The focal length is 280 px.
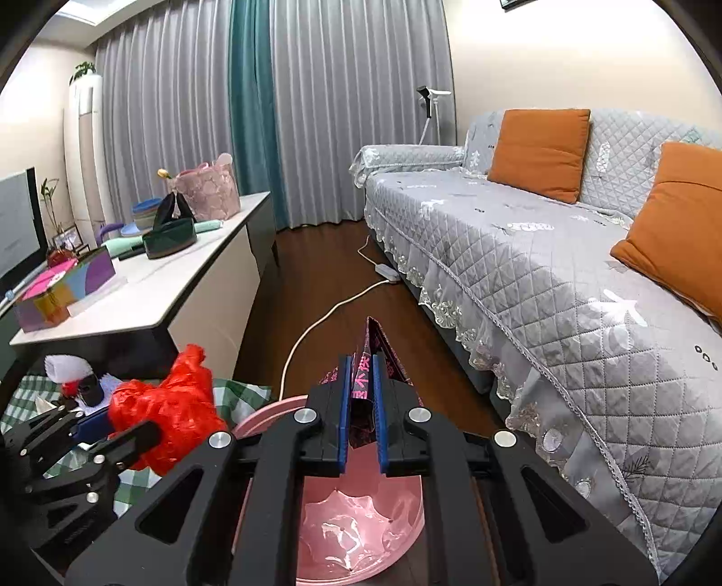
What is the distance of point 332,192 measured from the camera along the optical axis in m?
2.042

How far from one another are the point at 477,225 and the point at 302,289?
872 millimetres

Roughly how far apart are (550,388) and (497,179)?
1066mm

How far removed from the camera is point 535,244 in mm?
399

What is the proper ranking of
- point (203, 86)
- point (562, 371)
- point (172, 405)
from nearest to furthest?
1. point (172, 405)
2. point (562, 371)
3. point (203, 86)

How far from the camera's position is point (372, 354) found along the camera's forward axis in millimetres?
123

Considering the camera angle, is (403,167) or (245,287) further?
(403,167)

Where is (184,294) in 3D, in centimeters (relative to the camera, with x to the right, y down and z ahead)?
(-27.0, -0.3, 36.4)

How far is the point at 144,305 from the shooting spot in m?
0.324

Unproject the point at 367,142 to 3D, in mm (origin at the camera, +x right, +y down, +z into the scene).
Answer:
(49, -1174, 1887)

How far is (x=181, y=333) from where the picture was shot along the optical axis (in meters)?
0.339

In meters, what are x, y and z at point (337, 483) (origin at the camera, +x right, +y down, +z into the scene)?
(-0.045, 0.357, 0.439)

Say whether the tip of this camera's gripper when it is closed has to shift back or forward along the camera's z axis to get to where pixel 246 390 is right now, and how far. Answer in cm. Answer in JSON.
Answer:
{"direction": "forward", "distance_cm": 21.6}

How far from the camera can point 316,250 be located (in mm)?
1667

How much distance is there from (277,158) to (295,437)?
2.154m

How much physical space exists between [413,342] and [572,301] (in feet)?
1.961

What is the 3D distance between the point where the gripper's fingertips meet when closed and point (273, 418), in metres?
0.270

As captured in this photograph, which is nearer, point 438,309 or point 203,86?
point 438,309

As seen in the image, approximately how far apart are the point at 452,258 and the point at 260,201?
0.814m

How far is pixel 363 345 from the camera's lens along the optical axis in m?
0.127

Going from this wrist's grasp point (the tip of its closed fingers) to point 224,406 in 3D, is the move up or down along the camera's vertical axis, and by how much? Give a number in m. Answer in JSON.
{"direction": "down", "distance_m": 0.100}

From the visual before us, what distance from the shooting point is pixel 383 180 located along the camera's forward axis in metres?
1.239

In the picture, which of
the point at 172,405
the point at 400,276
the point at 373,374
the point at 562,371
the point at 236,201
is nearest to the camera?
the point at 373,374

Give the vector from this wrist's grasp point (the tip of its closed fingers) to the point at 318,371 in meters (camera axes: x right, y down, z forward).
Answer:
(-0.123, 0.181, 0.644)

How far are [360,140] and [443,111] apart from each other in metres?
0.725

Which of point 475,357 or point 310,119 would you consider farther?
point 310,119

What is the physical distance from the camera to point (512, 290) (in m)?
0.411
